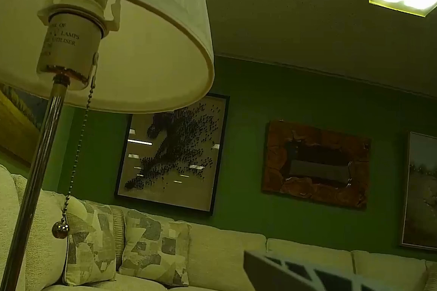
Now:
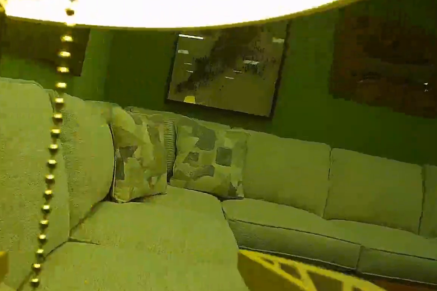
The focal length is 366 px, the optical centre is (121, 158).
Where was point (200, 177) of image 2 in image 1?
[147, 266]
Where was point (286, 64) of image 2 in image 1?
[222, 166]
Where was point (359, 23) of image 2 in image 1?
[283, 129]
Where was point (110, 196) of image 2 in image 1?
[62, 280]
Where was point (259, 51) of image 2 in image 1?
[198, 153]
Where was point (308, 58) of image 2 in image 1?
[241, 160]
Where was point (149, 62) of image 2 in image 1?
[101, 161]
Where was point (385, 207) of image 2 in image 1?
hidden
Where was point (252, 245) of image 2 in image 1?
out of view
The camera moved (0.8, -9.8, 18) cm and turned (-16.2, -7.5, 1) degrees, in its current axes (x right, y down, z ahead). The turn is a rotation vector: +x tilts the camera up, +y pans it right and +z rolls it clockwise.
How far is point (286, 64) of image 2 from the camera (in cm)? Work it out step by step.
In image 1: (222, 166)
Lens distortion: too large to triangulate
Depth ≈ 251.8 cm
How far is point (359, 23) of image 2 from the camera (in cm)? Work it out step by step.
In image 1: (283, 129)
Lens distortion: too large to triangulate
Depth ≈ 242.3 cm
